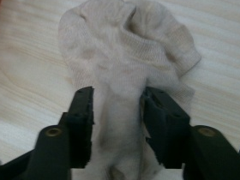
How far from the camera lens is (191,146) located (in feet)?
0.229

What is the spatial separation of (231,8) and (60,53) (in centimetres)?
14.2

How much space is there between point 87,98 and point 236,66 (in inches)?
4.90

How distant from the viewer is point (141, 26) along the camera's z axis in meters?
0.141

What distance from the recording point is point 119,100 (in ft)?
0.342

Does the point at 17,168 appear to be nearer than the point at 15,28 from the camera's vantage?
Yes

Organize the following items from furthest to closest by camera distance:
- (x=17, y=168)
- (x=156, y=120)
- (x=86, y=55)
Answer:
(x=86, y=55), (x=156, y=120), (x=17, y=168)

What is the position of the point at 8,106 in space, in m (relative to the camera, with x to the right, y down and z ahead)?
(-0.097, 0.014, 0.152)

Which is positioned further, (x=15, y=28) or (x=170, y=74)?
(x=15, y=28)

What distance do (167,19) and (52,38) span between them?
96mm

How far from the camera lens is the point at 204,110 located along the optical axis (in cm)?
15.1

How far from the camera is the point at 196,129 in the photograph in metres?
0.074

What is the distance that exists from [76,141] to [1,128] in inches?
4.53

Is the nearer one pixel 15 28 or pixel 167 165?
pixel 167 165

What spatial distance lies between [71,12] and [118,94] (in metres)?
0.091

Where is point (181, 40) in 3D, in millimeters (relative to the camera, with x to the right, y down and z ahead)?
(47, -39, 150)

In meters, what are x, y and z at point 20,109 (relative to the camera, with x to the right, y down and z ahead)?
(-0.085, 0.017, 0.152)

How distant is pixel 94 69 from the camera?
128 mm

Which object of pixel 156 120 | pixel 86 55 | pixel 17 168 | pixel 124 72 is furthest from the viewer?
pixel 86 55

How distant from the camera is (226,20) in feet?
0.506

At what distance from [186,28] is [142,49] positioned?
0.054m

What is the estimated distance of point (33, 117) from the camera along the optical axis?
0.152 metres

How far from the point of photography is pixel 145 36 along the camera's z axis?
0.457 ft
